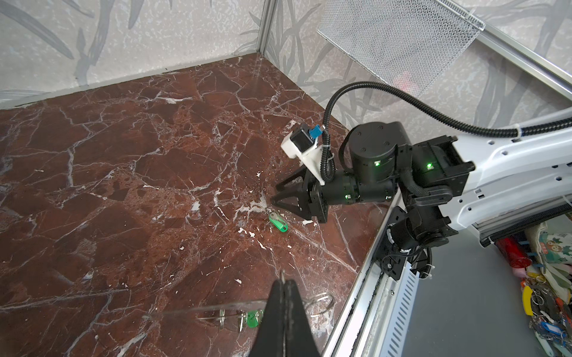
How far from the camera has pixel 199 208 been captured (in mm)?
401

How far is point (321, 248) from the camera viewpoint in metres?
0.44

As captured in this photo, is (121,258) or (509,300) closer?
(121,258)

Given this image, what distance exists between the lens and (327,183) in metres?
0.33

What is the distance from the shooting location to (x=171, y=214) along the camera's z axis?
14.88 inches

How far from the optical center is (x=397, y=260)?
47.8 centimetres

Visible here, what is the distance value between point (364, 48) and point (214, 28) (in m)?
0.48

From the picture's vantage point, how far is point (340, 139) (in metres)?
0.68

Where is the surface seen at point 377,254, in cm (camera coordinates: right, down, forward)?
(21.8, 17.0, 47.3)

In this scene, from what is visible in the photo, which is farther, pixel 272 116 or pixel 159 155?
pixel 272 116

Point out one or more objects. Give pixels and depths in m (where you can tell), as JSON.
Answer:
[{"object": "green tag", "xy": [277, 221], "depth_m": 0.442}, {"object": "keyring", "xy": [322, 304]}]

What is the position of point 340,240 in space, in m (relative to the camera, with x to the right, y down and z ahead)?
(0.130, 0.139, 0.470)

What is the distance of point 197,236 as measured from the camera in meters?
0.37

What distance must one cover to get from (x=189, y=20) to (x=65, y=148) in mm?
443

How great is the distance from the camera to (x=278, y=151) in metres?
0.56

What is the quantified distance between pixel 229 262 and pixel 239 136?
0.994 ft

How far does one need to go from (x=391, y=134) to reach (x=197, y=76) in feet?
1.91

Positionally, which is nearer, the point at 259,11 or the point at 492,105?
the point at 492,105
